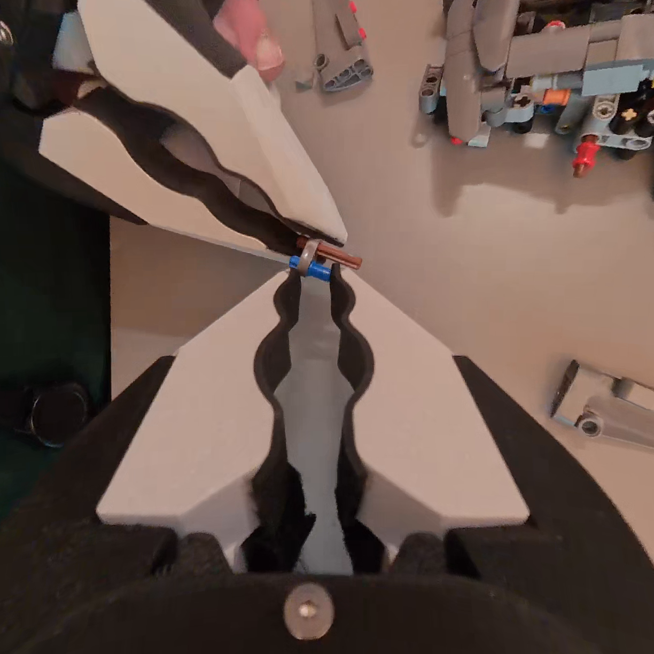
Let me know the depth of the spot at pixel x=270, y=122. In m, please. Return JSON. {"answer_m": 0.126}
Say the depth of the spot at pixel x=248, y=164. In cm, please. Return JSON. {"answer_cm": 13.1}
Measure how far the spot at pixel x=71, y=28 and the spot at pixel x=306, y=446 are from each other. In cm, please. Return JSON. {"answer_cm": 17.1}
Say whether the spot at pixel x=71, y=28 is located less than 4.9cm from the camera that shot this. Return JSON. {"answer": false}
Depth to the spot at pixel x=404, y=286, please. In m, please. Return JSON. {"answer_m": 0.192}
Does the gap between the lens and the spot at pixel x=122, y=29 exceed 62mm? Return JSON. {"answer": true}
